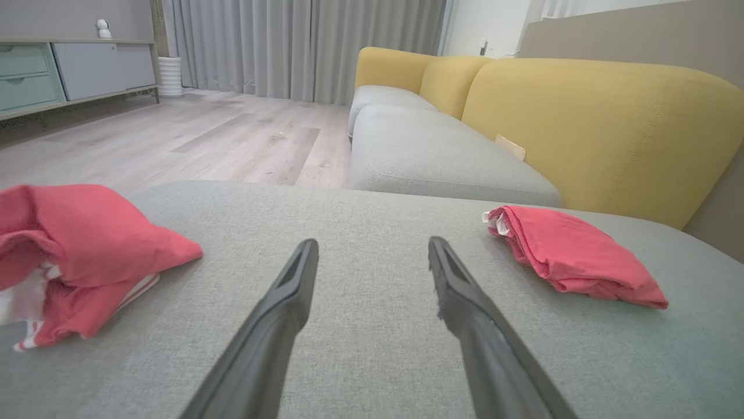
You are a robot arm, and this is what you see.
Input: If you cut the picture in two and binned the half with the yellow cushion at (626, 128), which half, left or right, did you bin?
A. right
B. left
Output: A
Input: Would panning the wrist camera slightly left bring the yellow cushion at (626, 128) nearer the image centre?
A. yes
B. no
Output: B
